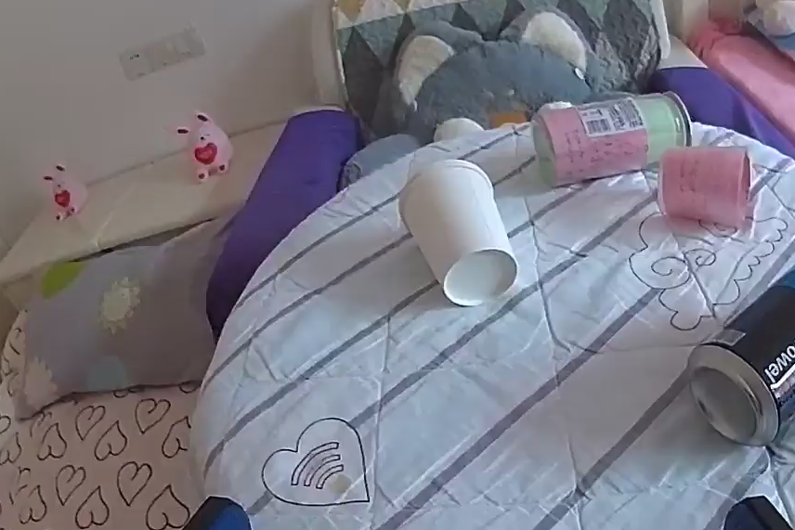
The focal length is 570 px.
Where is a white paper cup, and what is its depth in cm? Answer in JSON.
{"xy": [447, 205], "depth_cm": 39.0}
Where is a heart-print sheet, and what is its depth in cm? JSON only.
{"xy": [70, 495], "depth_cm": 85.1}
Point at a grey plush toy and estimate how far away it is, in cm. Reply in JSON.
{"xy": [451, 84], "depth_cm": 99.0}
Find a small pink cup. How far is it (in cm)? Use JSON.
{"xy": [705, 180], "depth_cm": 39.8}
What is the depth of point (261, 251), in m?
0.76
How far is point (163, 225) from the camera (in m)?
1.12
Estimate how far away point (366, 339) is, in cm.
39.0
